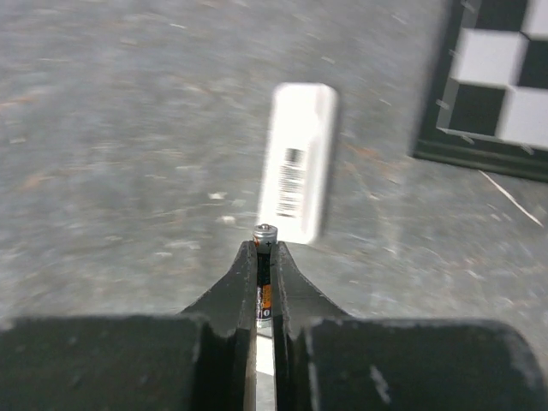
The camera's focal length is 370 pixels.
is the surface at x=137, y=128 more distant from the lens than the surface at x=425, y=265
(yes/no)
Yes
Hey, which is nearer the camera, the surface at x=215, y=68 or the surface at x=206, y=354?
The surface at x=206, y=354
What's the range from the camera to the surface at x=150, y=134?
369 mm
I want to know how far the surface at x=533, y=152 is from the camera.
237 mm
